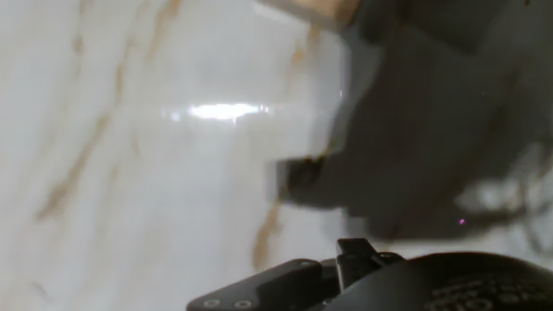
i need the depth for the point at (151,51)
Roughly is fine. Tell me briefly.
Estimated at 27 cm.

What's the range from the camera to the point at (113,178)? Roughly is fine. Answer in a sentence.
It's 29 cm away.

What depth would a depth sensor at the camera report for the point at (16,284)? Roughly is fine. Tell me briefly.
30 cm, roughly.

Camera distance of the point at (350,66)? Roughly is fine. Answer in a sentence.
The depth is 28 cm.

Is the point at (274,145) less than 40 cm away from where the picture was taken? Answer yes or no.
Yes

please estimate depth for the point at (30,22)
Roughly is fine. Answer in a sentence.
I'd say 27 cm.

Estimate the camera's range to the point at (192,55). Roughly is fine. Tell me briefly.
27 cm.

